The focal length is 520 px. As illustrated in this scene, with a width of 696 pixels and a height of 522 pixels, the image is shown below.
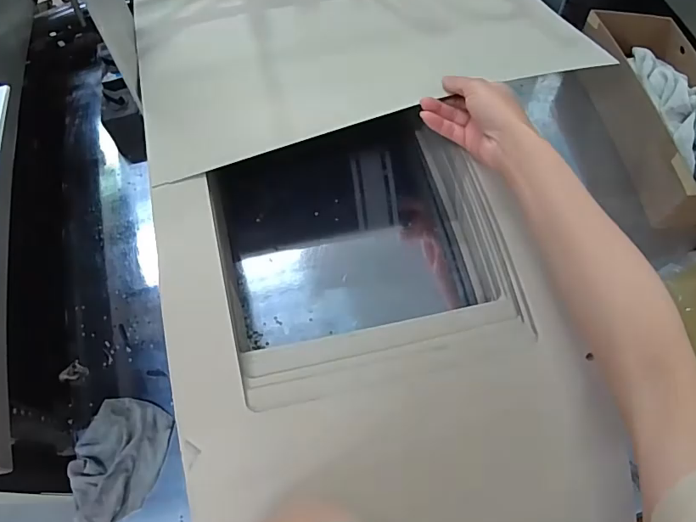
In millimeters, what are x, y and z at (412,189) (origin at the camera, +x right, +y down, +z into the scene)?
(85, -94, 675)

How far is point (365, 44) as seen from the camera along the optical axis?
53.0 cm

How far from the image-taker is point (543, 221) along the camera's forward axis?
0.395 m

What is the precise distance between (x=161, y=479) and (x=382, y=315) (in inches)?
12.92

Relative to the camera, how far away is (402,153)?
0.700 meters

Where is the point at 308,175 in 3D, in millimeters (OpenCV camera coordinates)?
(-49, -110, 671)

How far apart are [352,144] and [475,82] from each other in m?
0.269

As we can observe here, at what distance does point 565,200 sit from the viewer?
1.230 feet

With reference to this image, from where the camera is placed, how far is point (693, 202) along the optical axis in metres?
0.534

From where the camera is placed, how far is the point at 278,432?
0.374 m

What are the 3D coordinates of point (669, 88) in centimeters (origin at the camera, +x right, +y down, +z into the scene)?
(37.5, -20.7, 49.5)

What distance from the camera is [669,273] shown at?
508mm

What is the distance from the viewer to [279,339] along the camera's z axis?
1.659 ft

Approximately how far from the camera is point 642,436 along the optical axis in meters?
0.291

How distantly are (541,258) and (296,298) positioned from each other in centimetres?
24.9
